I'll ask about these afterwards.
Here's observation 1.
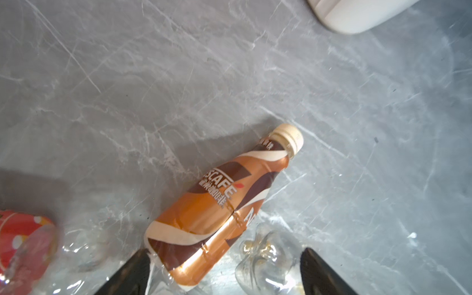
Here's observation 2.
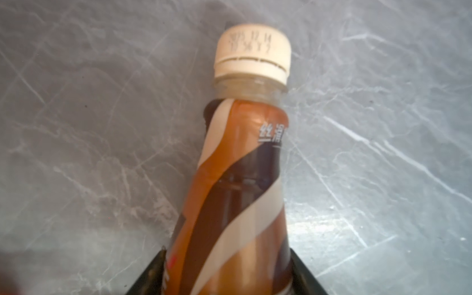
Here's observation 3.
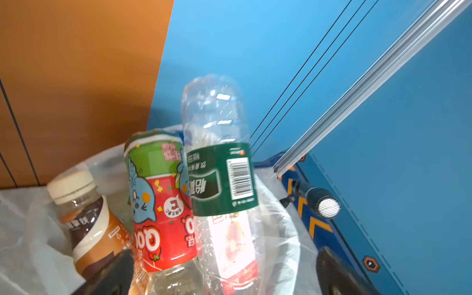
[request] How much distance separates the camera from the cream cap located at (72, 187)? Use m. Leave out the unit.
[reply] 0.162
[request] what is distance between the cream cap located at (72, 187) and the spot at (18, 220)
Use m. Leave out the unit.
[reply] 0.352
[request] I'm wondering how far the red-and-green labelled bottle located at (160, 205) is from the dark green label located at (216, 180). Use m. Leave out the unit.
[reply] 0.061
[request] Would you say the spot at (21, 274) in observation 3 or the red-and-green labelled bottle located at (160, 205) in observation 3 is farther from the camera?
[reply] spot at (21, 274) in observation 3
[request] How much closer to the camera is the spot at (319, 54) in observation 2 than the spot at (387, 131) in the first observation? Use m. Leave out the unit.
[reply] 0.146
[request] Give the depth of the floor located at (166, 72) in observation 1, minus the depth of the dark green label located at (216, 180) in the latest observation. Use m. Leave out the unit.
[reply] 0.038
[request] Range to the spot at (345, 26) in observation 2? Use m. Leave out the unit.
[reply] 0.111
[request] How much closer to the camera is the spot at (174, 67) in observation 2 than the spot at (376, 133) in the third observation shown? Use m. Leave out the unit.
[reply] 0.498
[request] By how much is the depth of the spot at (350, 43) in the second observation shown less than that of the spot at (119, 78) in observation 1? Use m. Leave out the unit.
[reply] 0.073
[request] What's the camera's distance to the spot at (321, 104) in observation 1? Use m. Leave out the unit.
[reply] 0.238
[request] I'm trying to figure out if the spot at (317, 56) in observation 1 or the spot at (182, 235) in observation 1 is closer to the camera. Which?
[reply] spot at (182, 235) in observation 1
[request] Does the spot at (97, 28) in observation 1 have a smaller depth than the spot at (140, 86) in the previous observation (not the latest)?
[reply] No.
